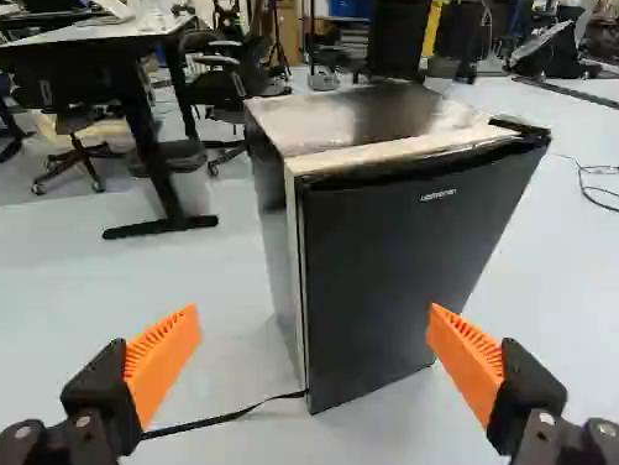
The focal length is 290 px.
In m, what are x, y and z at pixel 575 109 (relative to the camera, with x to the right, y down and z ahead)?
(3.058, -1.415, 3.325)

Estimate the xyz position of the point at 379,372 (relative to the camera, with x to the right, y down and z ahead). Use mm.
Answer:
(208, 413, 841)

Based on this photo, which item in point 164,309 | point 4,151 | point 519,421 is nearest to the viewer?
point 519,421

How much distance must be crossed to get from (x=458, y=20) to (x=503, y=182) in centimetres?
422.9

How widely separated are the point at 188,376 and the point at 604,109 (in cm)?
492.7

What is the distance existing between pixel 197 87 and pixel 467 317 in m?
1.786

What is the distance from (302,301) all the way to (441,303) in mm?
382

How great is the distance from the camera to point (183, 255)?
56.27 inches

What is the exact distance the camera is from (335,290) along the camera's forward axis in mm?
537

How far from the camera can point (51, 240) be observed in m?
1.529

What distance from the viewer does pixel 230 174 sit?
6.778 ft

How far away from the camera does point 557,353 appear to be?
101.8cm

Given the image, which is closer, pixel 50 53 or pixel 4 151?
pixel 50 53

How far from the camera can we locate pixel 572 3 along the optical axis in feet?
13.102

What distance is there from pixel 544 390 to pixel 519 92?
198.25 inches

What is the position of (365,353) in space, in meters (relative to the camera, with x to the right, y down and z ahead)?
(0.142, 0.306, 0.730)

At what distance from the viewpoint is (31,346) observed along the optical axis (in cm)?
104.5

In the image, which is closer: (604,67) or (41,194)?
(41,194)

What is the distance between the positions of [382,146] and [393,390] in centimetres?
79.6

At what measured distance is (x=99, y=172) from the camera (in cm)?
210.3

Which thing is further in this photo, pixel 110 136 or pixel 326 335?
pixel 110 136

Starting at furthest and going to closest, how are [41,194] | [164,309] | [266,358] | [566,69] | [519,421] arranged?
[566,69] → [41,194] → [164,309] → [266,358] → [519,421]

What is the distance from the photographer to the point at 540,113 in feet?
10.501
